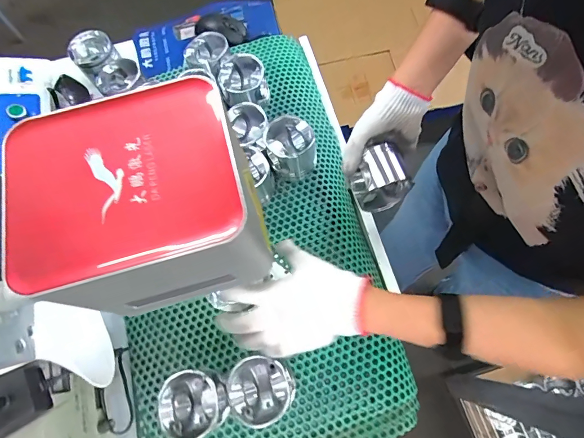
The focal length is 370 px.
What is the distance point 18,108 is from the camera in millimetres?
693

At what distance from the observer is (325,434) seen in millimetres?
489

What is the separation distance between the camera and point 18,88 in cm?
75.2

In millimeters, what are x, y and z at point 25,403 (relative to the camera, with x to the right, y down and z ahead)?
(-275, 191, 394)

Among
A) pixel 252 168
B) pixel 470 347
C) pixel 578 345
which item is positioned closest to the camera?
pixel 578 345

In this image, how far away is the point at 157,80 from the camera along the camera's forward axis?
29.02 inches

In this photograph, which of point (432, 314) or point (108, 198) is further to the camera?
point (432, 314)

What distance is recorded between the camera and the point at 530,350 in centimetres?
30.6

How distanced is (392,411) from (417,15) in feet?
6.248

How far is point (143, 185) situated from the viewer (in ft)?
0.631

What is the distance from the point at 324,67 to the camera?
1430 mm

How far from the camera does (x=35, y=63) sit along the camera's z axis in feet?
2.446

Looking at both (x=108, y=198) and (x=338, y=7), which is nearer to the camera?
(x=108, y=198)

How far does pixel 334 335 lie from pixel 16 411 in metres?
0.334

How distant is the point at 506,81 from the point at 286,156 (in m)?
0.343

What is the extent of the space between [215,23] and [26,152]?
66.1 centimetres

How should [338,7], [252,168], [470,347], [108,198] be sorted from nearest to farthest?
[108,198]
[470,347]
[252,168]
[338,7]

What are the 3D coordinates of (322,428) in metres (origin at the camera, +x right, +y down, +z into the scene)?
(0.042, 0.278, 0.491)

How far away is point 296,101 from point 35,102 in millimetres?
495

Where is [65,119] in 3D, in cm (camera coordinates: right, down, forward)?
(-12.5, -5.5, 20.9)

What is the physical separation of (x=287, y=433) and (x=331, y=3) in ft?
5.742

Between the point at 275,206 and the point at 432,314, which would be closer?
the point at 432,314

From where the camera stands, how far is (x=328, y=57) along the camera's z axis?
71.82 inches
